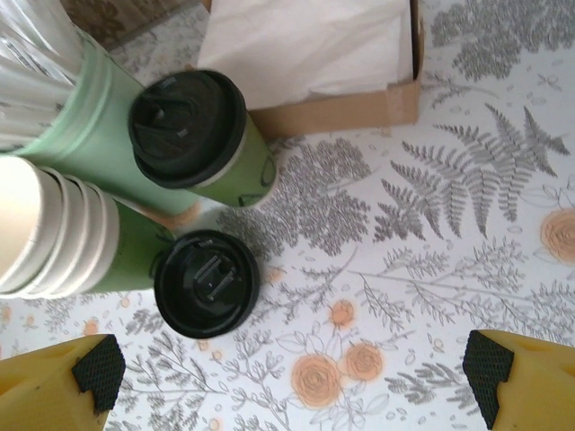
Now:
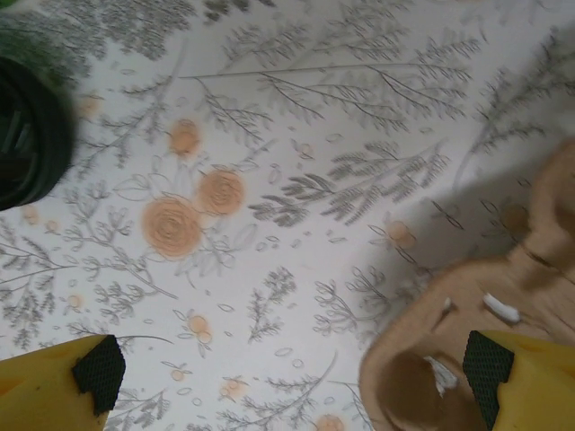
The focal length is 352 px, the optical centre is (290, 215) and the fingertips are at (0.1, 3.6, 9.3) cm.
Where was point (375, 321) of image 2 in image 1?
out of view
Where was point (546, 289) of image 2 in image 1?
out of view
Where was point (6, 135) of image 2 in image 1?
[216, 285]
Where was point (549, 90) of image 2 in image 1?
out of view
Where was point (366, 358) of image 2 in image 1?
out of view
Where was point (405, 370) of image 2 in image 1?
out of view
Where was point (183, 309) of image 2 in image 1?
out of view
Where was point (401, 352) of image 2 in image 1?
out of view
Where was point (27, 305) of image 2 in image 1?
[172, 417]
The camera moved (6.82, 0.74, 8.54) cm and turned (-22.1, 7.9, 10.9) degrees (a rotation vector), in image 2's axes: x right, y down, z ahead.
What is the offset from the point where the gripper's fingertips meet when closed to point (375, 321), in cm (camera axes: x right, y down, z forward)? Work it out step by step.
Match in image 1: out of view, so can't triangulate
Estimated depth ≈ 20.3 cm
Right of the camera = (x - centre x) × depth / focal length = (375 - 290) × 20.3 / 352 = 4.9 cm
Down from the camera = (y - centre y) × depth / focal length = (321 - 215) × 20.3 / 352 = 6.1 cm
Offset = (right, down, depth) - fingertips = (4.9, 6.1, 20.3) - (0.1, 3.6, 9.3) = (4.8, 2.5, 11.0) cm
If I closed now, would that point be between the fingertips? no
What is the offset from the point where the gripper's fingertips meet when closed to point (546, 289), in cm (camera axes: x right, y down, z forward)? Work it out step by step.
Match in image 1: out of view, so can't triangulate
Estimated depth ≈ 14.4 cm
Right of the camera ≈ 10.7 cm
Down from the camera ≈ 3.1 cm
Offset = (right, down, depth) - fingertips = (10.7, 3.1, 14.4) - (0.1, 3.6, 9.3) = (10.6, -0.5, 5.1) cm
If I closed now, would that point be between the fingertips? no
